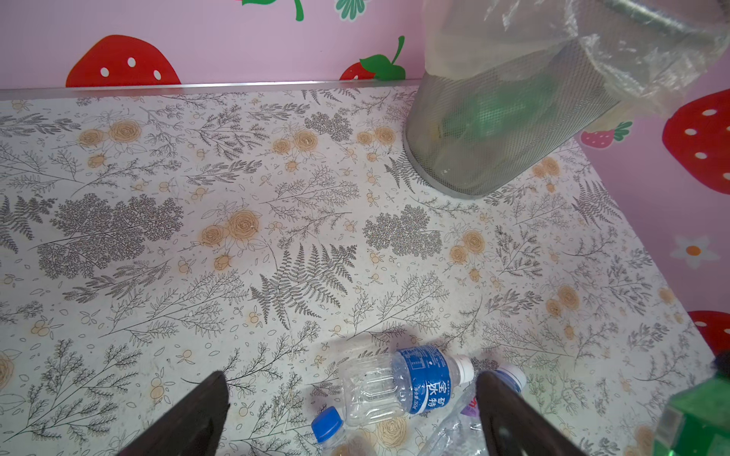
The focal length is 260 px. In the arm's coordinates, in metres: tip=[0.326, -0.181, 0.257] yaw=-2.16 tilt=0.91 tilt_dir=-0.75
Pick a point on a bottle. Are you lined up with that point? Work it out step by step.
Bottle: at (396, 383)
Where the gripper would land, going straight down: (318, 366)
Gap right in the image ≈ 0.079 m
Gap up in the image ≈ -0.016 m
Image right, in the arm's axes = (cos(yaw), sin(yaw)) = (cos(-2.16), sin(-2.16)) = (-0.556, -0.831)
Image up, in the arm's axes = (-sin(yaw), cos(yaw)) = (0.831, -0.556)
Move = gap right × image right + gap up × image up = 0.079 × (-0.556, -0.831) + (-0.016) × (0.831, -0.556) = (-0.057, -0.057) m
Goal = tip + move = (0.326, -0.181) + (-0.057, -0.057) = (0.269, -0.238) m
Distance to move = √((-0.057)² + (-0.057)²) = 0.081 m
Lined up (within 0.02 m)? 0.081 ≥ 0.02, so no
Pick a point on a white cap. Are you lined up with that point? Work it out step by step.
White cap: at (462, 360)
Where the gripper would land, going straight down: (318, 366)
Gap right in the image ≈ 0.170 m
Gap up in the image ≈ 0.005 m
Image right, in the arm's axes = (cos(yaw), sin(yaw)) = (cos(-2.16), sin(-2.16)) = (-0.556, -0.831)
Image up, in the arm's axes = (-sin(yaw), cos(yaw)) = (0.831, -0.556)
Move = gap right × image right + gap up × image up = 0.170 × (-0.556, -0.831) + 0.005 × (0.831, -0.556) = (-0.090, -0.144) m
Goal = tip + move = (0.326, -0.181) + (-0.090, -0.144) = (0.236, -0.325) m
Distance to move = √((-0.090)² + (-0.144)²) = 0.170 m
Lined up (within 0.02 m)? 0.170 ≥ 0.02, so no
